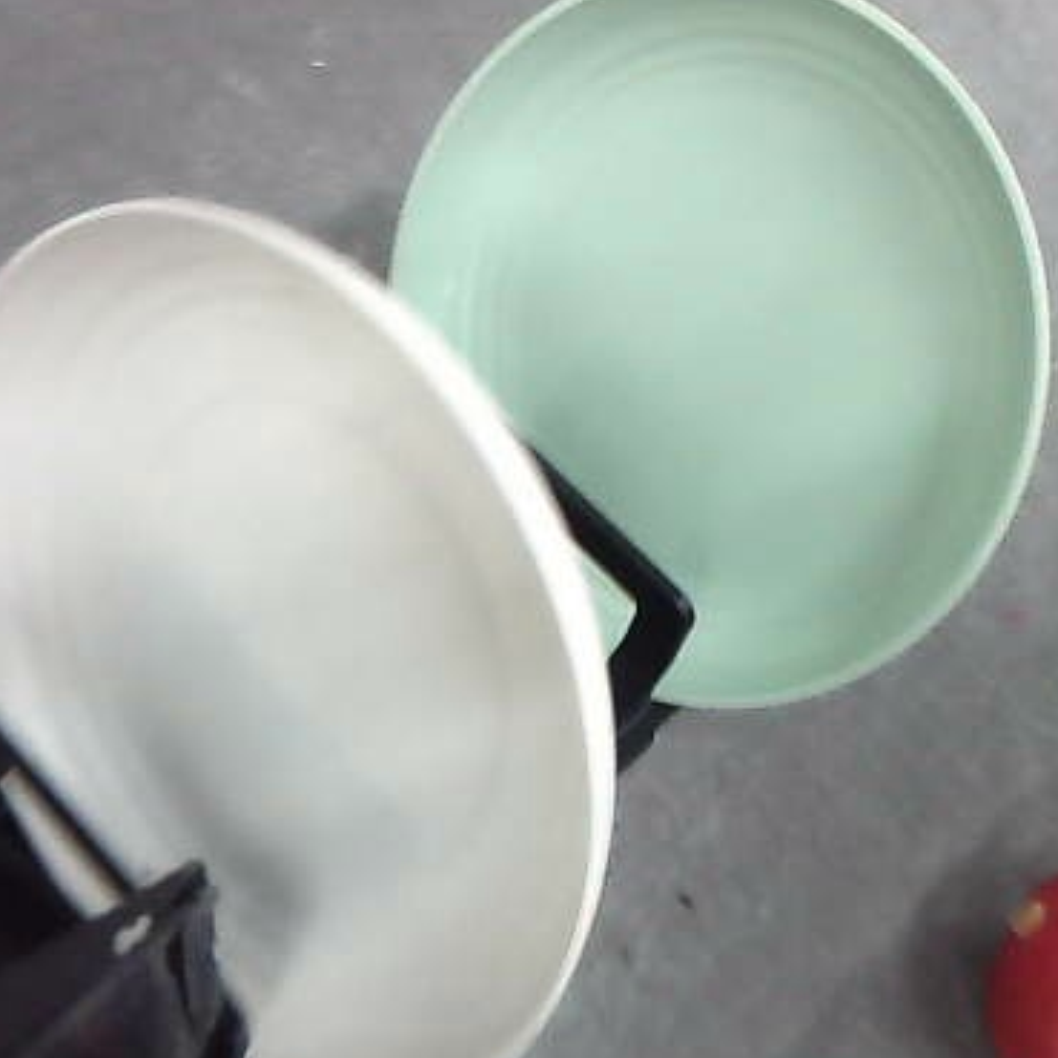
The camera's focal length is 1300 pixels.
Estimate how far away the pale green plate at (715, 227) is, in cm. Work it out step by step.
Actual size ~ 20.0 cm
Opposite edges: (559, 2), (951, 605)
Size in pixels = sqrt((951 - 559)**2 + (605 - 2)**2) = 719 px
Distance = focal length * actual size / size in pixels = 1300 * 20.0 / 719 = 36.2 cm
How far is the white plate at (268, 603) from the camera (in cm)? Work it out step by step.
Actual size ~ 20.1 cm
Opposite edges: (14, 260), (560, 986)
Size in pixels = sqrt((560 - 14)**2 + (986 - 260)**2) = 908 px
Distance = focal length * actual size / size in pixels = 1300 * 20.1 / 908 = 28.8 cm
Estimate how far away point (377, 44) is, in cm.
53.9
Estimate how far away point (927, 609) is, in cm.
35.0
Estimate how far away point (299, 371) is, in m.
0.288
